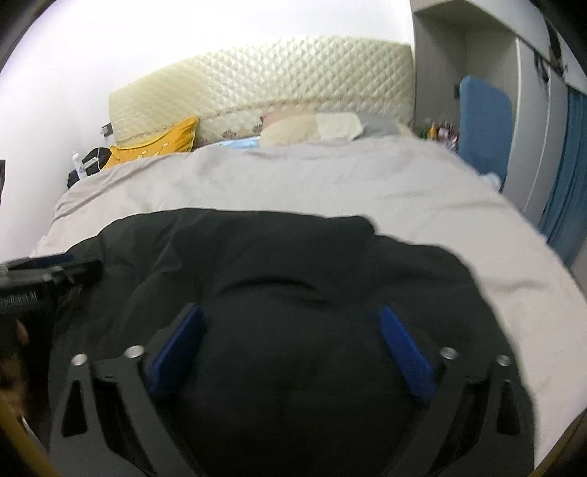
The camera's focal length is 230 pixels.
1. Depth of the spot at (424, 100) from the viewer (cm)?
88.4 centimeters
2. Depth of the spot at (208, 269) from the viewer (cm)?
15.7 centimeters
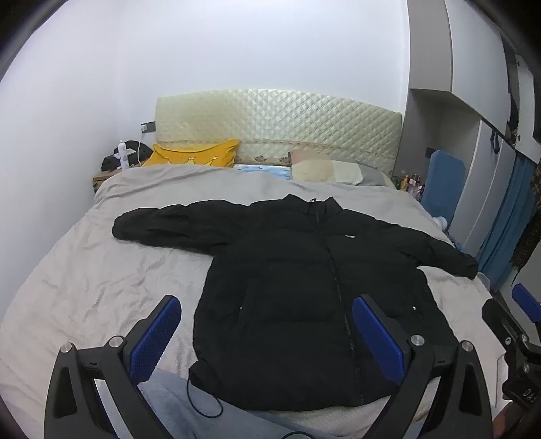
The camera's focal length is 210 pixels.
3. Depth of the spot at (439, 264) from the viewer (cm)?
52.8 centimeters
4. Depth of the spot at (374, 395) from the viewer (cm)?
23.3 centimeters
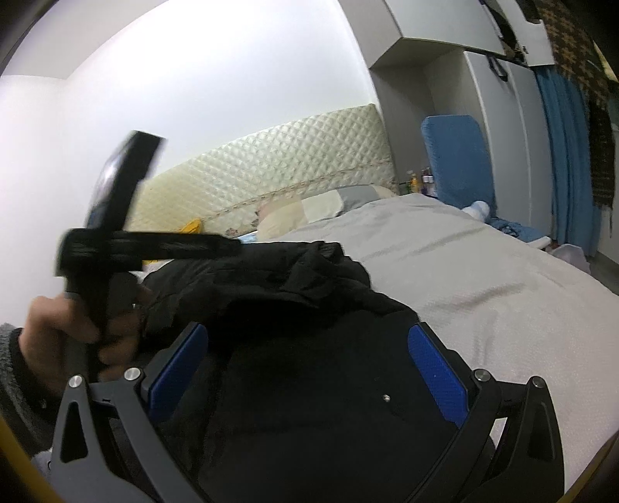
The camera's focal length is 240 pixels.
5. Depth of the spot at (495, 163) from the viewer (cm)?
80.7 centimeters
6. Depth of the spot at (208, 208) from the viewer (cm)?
126.2 centimeters
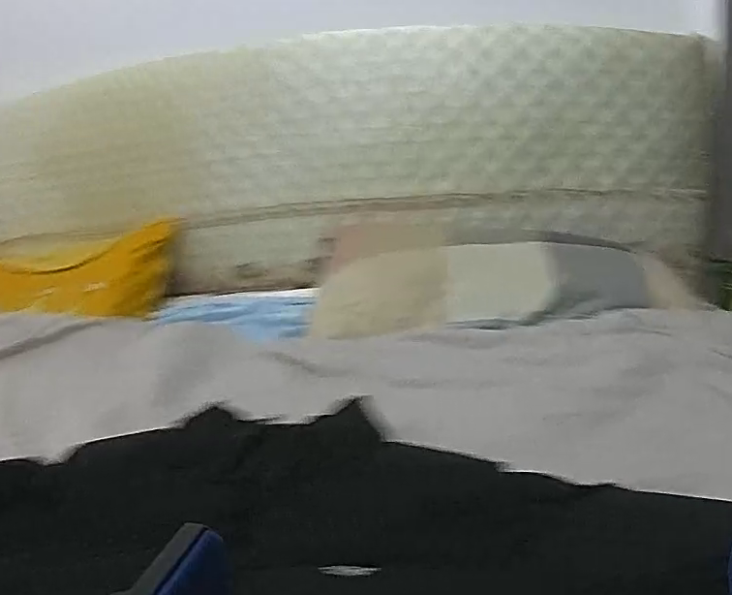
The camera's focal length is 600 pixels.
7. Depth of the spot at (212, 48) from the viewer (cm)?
123.4 centimeters
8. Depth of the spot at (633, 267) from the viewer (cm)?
93.3 centimeters
